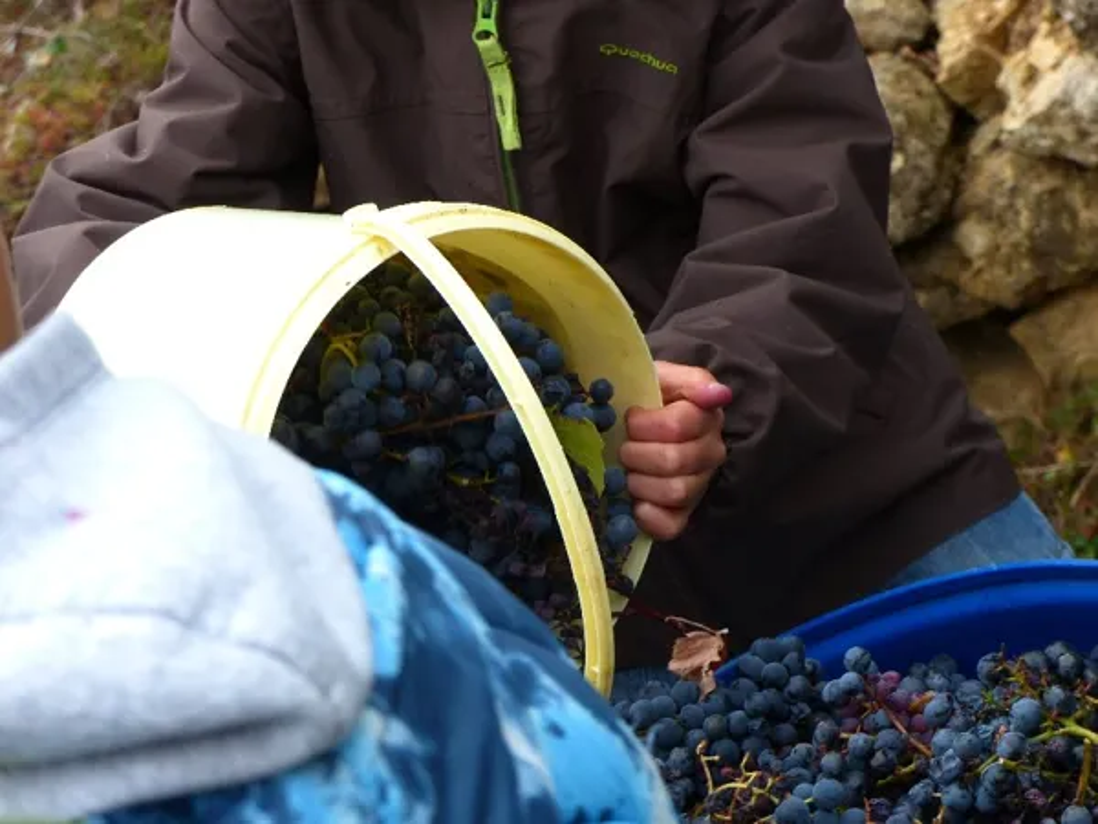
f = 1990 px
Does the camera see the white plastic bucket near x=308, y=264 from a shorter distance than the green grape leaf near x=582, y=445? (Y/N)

Y

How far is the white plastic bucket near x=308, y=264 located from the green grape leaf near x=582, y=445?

approximately 188 mm

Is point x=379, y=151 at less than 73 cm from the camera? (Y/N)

N

